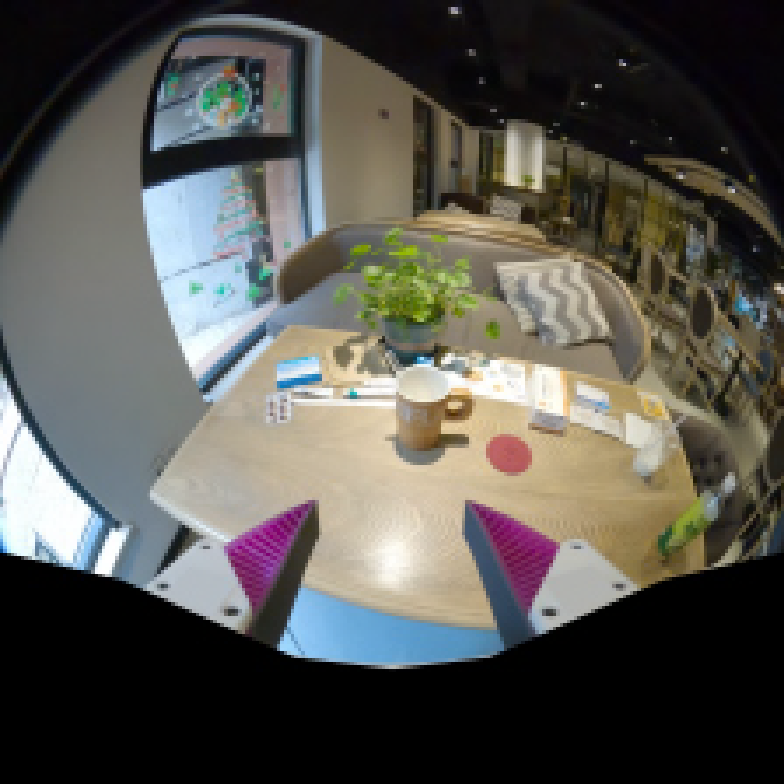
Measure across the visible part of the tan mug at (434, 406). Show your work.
Actual size ≈ 13.4 cm
Edges: (434, 369), (434, 446)
Apparent size = 446 - 369 = 77 px
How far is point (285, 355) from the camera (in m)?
0.762
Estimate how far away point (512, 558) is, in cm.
9.3
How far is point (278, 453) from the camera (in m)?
0.527
